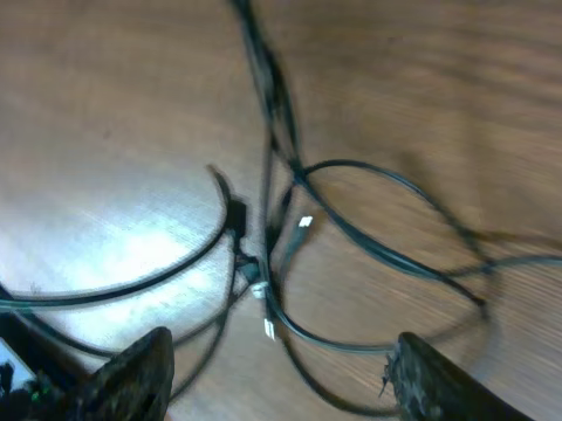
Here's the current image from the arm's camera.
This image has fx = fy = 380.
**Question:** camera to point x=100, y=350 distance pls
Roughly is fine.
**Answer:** 339 mm

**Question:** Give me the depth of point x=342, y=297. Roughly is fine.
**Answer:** 226 mm

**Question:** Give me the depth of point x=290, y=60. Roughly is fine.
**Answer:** 245 mm

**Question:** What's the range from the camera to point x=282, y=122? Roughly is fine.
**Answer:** 247 mm

